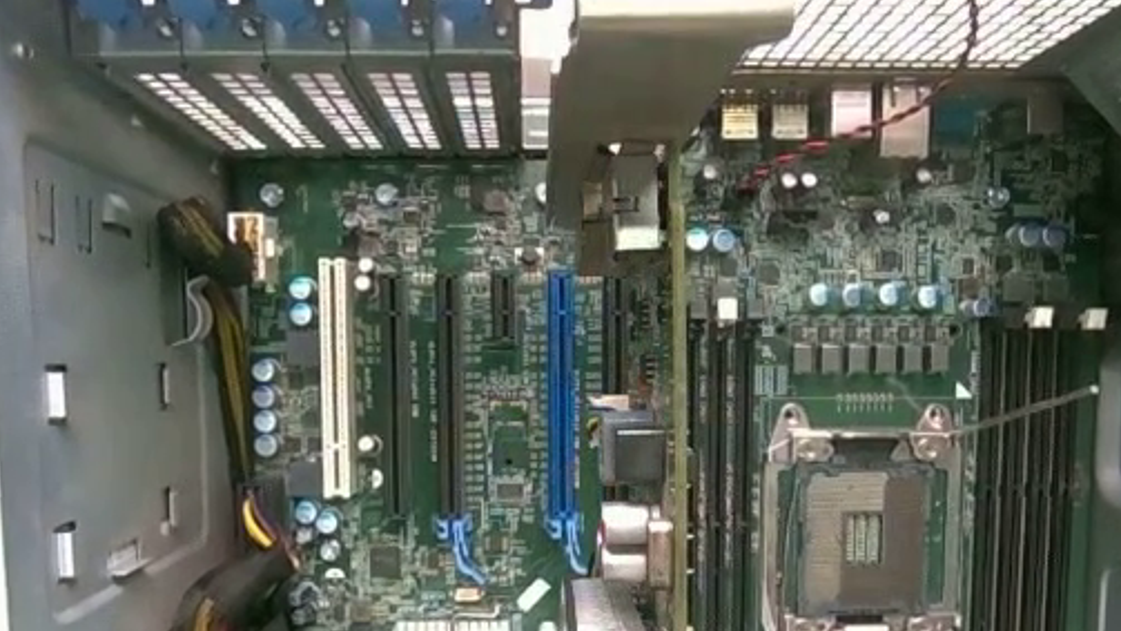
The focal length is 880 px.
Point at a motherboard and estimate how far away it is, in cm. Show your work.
Position in the image: (885, 297)
Endpoints: (254, 421), (1088, 462)
Size in the image = √((1088 − 254)² + (462 − 421)²) = 835 px
Physical size ≈ 32.0 cm
Distance from the camera = focal length × physical size / size in the image = 880 × 32.0 / 835 = 33.7 cm
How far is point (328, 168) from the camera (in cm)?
32.3
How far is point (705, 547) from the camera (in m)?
0.336
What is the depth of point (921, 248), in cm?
33.1
